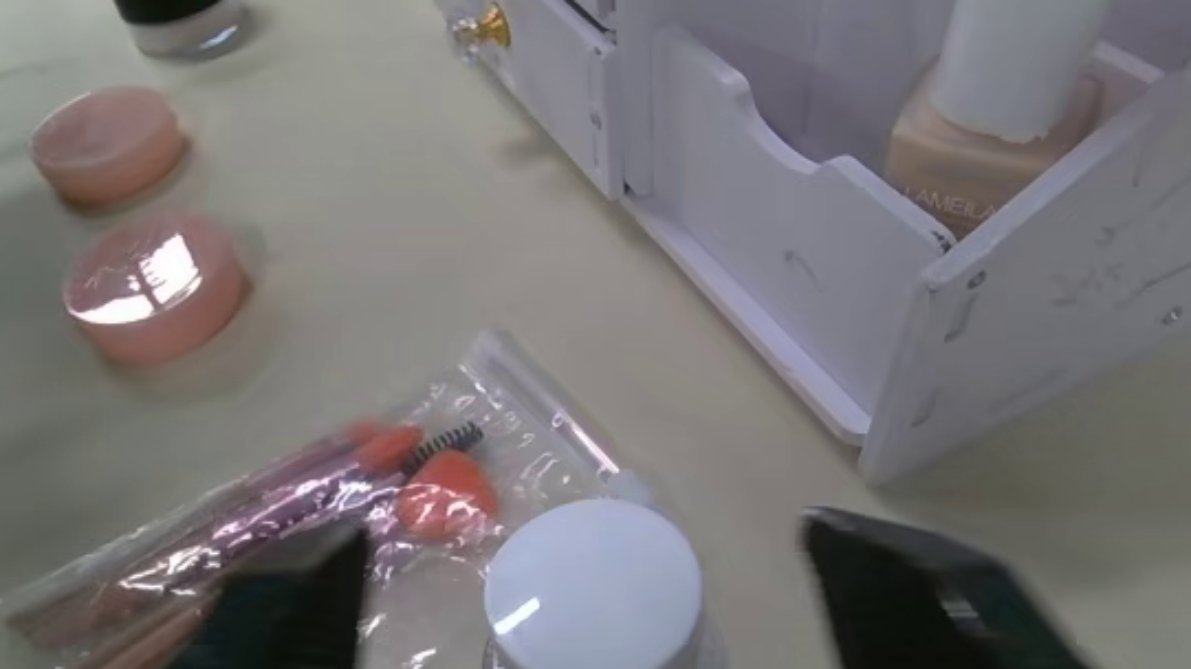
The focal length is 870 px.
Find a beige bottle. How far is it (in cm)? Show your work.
Location: (1004, 104)
Endpoints: (945, 44), (1098, 111)
Span in the image = sqrt((1098 - 945)**2 + (111 - 44)**2) = 167 px
True span ~ 3.0 cm
Depth = focal length * true span / span in the image = 870 * 3.0 / 167 = 15.6 cm
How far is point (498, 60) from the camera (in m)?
0.303
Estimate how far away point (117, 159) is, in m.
0.312
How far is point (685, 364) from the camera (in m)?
0.238
